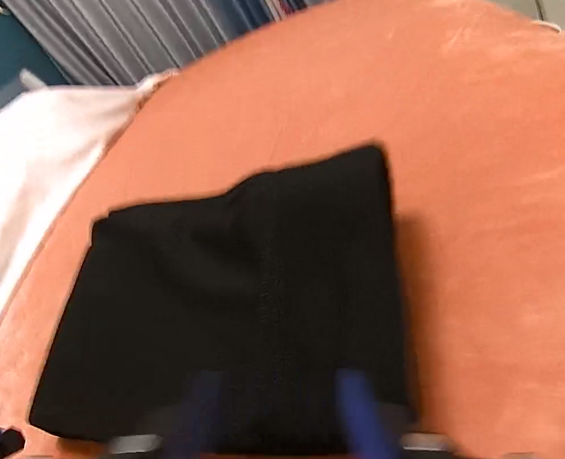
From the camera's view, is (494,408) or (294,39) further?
(294,39)

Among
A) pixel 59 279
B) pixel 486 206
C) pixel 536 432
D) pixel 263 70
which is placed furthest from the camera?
pixel 263 70

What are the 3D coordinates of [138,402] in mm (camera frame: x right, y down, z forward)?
(-102, 118, 212)

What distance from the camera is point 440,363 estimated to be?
0.175m

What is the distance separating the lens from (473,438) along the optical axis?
136mm

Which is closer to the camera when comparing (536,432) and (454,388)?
(536,432)

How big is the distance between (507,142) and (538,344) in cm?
20.4

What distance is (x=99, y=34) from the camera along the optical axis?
184.9 centimetres

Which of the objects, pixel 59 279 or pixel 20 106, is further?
pixel 20 106

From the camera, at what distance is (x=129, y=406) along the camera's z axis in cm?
21.2

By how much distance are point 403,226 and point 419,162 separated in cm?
8.4

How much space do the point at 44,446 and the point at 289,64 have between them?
32.57 inches

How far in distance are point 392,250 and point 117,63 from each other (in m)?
2.440

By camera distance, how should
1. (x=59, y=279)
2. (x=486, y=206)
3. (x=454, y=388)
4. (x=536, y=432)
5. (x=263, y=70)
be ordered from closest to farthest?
(x=536, y=432), (x=454, y=388), (x=486, y=206), (x=59, y=279), (x=263, y=70)

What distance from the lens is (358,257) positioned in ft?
0.686

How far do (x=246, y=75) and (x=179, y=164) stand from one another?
0.403 metres

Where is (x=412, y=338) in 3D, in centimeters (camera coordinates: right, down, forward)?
(7.8, 6.3, 19.4)

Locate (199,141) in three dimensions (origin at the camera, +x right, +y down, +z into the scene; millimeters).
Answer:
(-148, -162, 618)

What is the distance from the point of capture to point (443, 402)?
6.21 inches

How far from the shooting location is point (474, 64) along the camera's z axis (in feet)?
1.376

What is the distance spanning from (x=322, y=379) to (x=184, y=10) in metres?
2.202

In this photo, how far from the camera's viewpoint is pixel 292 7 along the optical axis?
1.701 m

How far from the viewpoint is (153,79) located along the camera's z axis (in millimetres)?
1577
